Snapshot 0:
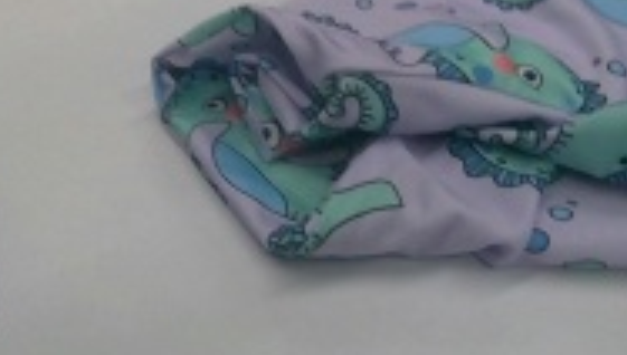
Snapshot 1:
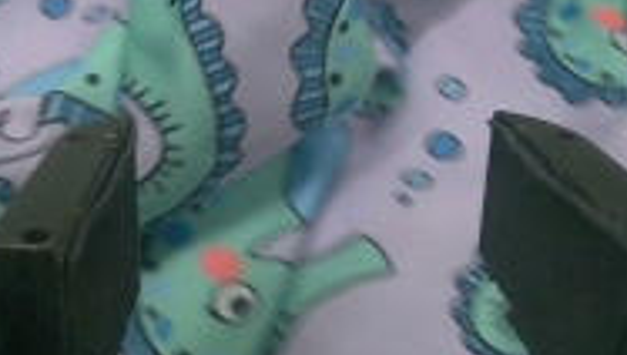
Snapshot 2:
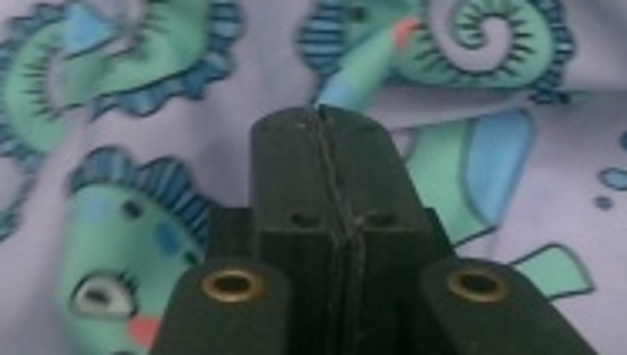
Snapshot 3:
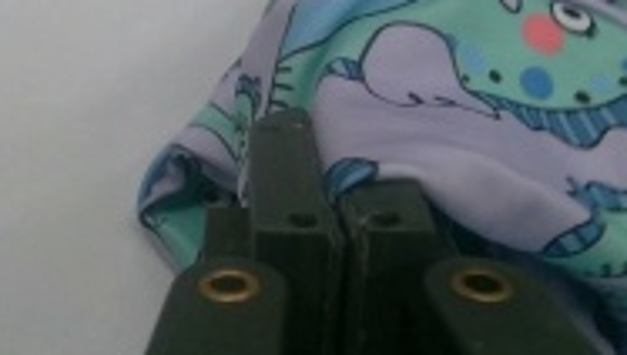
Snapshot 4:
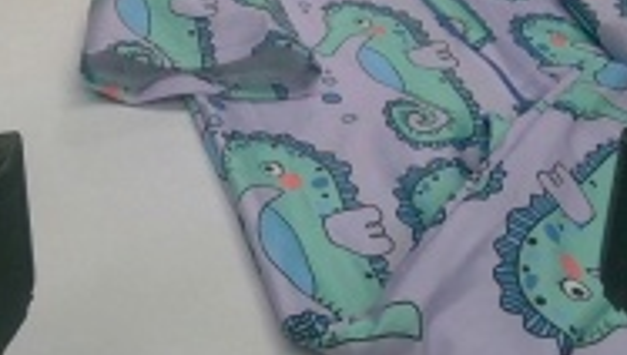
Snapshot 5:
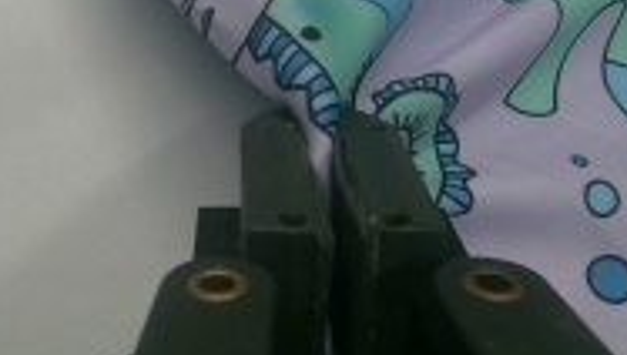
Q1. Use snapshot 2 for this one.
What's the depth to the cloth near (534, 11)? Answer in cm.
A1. The estimated depth of the cloth near (534, 11) from the camera is 13.5 cm.

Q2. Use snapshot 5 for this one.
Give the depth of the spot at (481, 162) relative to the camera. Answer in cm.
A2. The distance between the camera and the spot at (481, 162) comes out to 11.1 cm.

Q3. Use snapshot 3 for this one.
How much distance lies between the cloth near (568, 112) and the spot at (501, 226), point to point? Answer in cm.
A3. The distance of the cloth near (568, 112) from the spot at (501, 226) is about 2.3 cm.

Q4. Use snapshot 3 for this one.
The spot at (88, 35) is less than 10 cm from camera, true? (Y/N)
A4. N

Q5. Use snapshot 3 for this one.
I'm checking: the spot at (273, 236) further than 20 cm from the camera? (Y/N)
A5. N

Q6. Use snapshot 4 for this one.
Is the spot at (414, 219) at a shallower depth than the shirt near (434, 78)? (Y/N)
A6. Y

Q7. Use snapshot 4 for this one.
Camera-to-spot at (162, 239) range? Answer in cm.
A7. The spot at (162, 239) appears at a camera distance of 23.9 cm.

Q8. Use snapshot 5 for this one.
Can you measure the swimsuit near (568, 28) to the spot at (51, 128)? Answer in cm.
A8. The actual distance between the swimsuit near (568, 28) and the spot at (51, 128) is close to 9.3 cm.

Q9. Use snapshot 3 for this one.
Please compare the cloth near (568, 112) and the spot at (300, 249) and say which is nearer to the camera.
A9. The cloth near (568, 112) and the spot at (300, 249) differ in depth, and the closer of them is the spot at (300, 249).

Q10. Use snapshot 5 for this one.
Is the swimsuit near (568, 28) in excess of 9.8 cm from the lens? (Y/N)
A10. Y

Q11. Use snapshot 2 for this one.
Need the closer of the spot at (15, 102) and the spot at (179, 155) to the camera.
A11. Of the two, the spot at (15, 102) and the spot at (179, 155), the one nearest the camera is the spot at (179, 155).

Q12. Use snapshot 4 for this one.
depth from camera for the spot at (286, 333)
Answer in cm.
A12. The spot at (286, 333) has a depth from the camera of 21.3 cm.

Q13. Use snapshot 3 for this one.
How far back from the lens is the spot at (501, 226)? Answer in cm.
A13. The camera is separated from the spot at (501, 226) by 9.6 cm.

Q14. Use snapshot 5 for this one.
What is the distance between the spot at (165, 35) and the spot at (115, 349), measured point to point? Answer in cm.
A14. From the spot at (165, 35) to the spot at (115, 349) it is 6.1 cm.

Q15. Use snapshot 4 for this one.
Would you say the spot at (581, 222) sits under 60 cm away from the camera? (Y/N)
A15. Y

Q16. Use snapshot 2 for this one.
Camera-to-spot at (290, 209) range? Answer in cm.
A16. Measured from the camera, the spot at (290, 209) is 8.4 cm away.

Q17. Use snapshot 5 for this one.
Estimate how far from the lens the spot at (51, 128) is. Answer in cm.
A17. The scene depth at the spot at (51, 128) is 12.0 cm.

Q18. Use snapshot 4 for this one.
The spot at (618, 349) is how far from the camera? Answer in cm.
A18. Seen from the camera, the spot at (618, 349) lies at a depth of 21.8 cm.

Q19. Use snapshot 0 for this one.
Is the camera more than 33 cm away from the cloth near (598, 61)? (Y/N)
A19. N

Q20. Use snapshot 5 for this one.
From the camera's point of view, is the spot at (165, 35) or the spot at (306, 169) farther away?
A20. When the spot at (306, 169) and the spot at (165, 35) are compared by camera distance, the farther is the spot at (165, 35).

